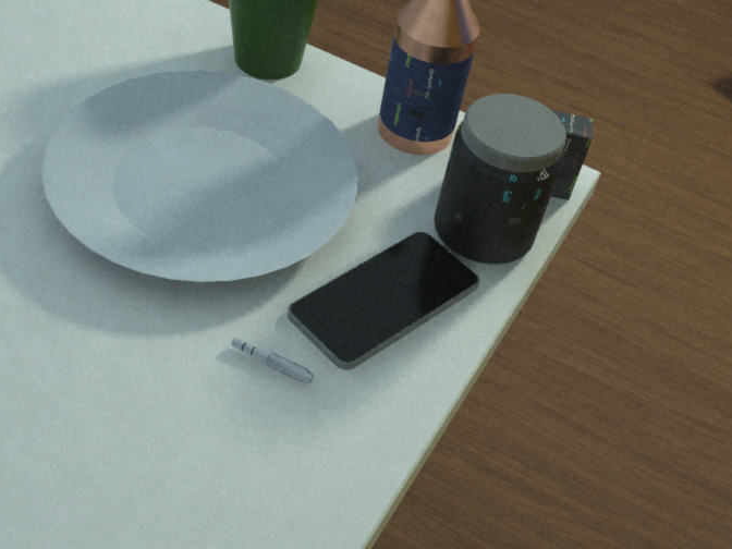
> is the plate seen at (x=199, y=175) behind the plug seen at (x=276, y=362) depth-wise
yes
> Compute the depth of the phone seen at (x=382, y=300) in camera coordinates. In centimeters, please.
80.6 cm
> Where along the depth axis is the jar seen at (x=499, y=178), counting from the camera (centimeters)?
78.6 cm
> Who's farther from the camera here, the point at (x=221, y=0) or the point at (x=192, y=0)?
the point at (x=221, y=0)
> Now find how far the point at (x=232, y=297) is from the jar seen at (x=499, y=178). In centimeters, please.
21.8 cm
